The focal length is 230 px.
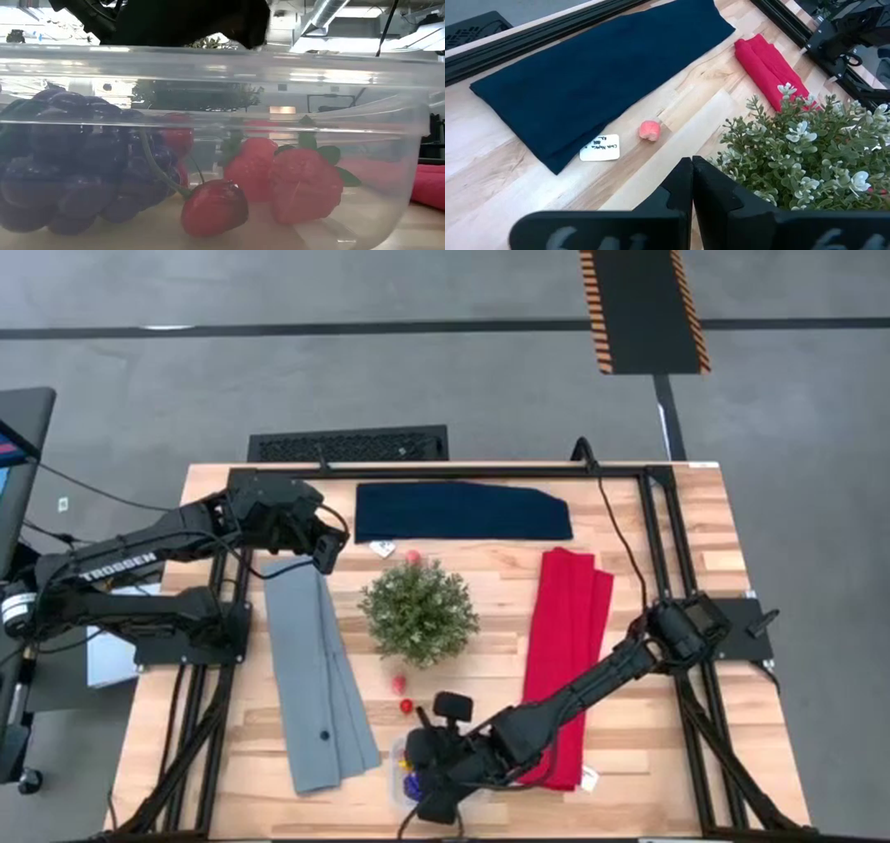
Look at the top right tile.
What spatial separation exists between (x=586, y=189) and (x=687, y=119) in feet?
0.604

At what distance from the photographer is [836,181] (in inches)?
6.03

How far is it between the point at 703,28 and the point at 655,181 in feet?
1.105

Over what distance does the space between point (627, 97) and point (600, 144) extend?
86mm

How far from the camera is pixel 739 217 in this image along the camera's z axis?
0.173 ft

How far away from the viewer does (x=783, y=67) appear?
0.516 metres

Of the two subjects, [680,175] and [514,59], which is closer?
[680,175]

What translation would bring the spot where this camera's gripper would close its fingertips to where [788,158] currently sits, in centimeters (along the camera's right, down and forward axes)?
(7.8, 0.4, 5.7)

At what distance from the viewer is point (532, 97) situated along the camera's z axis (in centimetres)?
28.4

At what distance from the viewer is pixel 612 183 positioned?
282mm

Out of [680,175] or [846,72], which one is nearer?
[680,175]

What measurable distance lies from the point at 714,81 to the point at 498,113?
0.338m

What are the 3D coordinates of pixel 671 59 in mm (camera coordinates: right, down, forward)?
(3, -120, 402)

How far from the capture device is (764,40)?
0.533m

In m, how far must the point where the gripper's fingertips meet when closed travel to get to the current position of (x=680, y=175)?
0.028

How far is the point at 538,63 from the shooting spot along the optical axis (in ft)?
1.008

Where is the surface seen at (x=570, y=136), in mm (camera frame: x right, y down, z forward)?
(-125, 12, 282)

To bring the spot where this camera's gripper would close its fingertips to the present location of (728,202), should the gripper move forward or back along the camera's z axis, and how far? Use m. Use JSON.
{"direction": "back", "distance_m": 0.047}

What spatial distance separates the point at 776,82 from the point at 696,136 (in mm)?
243

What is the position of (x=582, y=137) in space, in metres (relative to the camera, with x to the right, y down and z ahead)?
(-0.113, 0.013, 0.290)

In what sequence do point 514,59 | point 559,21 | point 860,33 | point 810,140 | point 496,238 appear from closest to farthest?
point 810,140, point 496,238, point 514,59, point 559,21, point 860,33

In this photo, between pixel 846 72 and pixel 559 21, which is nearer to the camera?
pixel 559 21

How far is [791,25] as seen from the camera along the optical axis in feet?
2.018

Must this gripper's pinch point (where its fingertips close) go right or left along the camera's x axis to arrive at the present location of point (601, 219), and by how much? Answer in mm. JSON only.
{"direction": "left", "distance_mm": 21}

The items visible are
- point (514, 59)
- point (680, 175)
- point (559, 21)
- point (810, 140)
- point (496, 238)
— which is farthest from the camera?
point (559, 21)

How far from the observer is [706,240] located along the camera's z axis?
81 mm

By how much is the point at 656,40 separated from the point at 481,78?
0.264 meters
